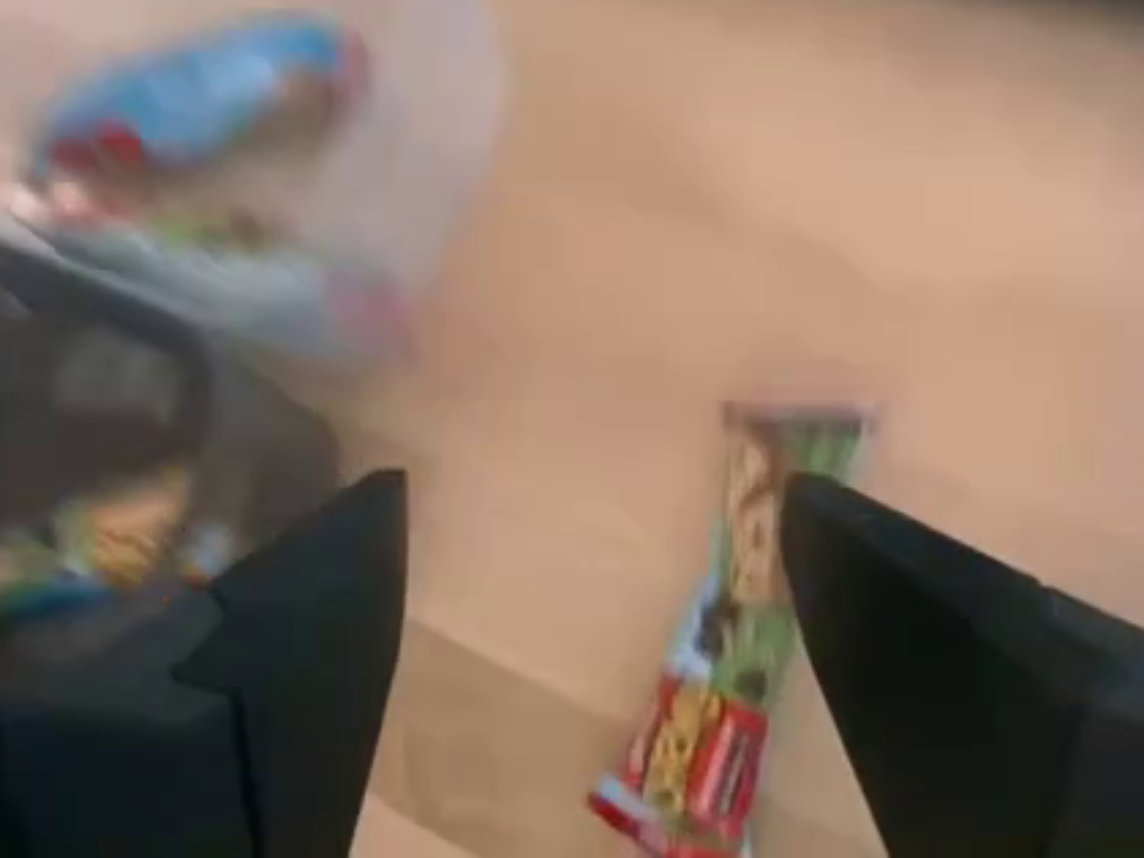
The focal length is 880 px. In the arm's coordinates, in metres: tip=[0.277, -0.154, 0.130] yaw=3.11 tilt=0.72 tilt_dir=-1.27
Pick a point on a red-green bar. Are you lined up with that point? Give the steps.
Red-green bar: pixel (712, 668)
Where the gripper would land, going straight down: (713, 586)
Offset right in the picture ≈ -0.001 m
Offset up in the picture ≈ -0.021 m
Picture right, in the arm's axes = (cos(yaw), sin(yaw)) = (cos(3.11), sin(3.11)) = (-1.000, 0.032)
Picture up, in the arm's axes = (-sin(yaw), cos(yaw)) = (-0.032, -1.000)
Move = offset right × picture right + offset up × picture up = -0.001 × (-1.000, 0.032) + (-0.021) × (-0.032, -1.000) = (0.002, 0.021) m
Goal = tip + move = (0.277, -0.154) + (0.002, 0.021) = (0.279, -0.133) m
Length of the move = √(0.002² + 0.021²) = 0.021 m
Lined up (within 0.02 m)? 0.021 ≥ 0.02, so no
